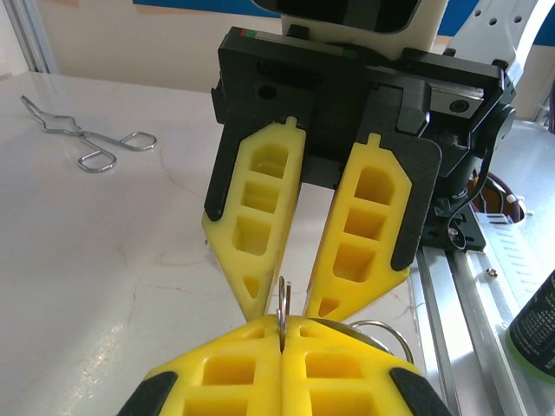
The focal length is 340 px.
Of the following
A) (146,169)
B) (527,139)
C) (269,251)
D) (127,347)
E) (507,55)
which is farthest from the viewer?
(527,139)

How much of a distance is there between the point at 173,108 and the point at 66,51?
364 millimetres

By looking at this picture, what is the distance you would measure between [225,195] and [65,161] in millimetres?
408

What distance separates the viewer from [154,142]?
1.530 feet

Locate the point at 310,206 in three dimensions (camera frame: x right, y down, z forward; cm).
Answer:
(3.5, -0.1, 37.6)

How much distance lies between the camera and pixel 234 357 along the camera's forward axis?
0.236 ft

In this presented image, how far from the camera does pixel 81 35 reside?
0.69 metres

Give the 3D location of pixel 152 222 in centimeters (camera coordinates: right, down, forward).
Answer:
(-12.7, 1.5, 34.3)

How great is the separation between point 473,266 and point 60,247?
38.4 cm

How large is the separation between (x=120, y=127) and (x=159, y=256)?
0.928 ft

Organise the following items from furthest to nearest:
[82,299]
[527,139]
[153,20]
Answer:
[153,20]
[527,139]
[82,299]

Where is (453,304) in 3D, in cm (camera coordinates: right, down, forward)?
(14.7, 8.1, 28.4)

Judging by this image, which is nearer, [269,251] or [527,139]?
[269,251]

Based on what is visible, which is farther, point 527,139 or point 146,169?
point 527,139

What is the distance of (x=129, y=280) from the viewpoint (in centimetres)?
28.3

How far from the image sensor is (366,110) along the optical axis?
10.3 cm

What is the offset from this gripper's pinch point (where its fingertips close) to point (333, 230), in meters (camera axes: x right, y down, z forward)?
(0.015, -0.028, 0.006)

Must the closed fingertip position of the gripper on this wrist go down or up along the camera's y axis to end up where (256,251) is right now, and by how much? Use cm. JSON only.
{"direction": "up", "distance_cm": 2.1}

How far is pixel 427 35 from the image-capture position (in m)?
0.11

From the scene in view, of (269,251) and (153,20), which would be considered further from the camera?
(153,20)

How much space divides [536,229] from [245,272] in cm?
40.2

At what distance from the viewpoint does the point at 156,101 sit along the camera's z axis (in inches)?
23.06

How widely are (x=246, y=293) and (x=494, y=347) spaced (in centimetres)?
24.6

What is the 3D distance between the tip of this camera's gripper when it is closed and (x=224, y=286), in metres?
0.20

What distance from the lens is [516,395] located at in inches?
8.91

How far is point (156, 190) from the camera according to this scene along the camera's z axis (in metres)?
0.39

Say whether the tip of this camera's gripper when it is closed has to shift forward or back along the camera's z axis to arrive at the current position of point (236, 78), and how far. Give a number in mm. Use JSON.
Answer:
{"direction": "forward", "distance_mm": 23}
